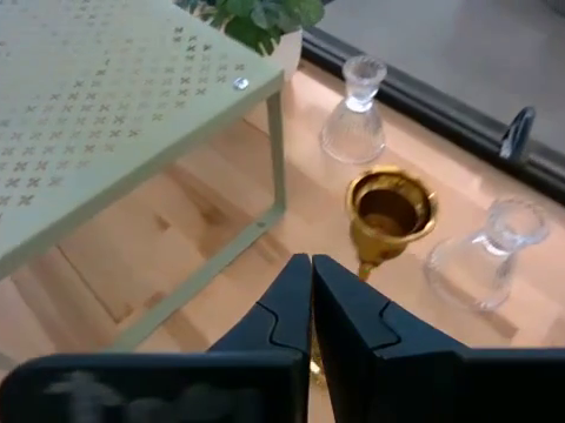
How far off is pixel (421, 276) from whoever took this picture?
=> 0.330 m
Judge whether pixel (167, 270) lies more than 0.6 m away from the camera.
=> No
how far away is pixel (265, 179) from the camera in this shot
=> 0.388 m
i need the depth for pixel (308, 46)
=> 0.488 m
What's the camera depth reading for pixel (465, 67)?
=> 1.821 m
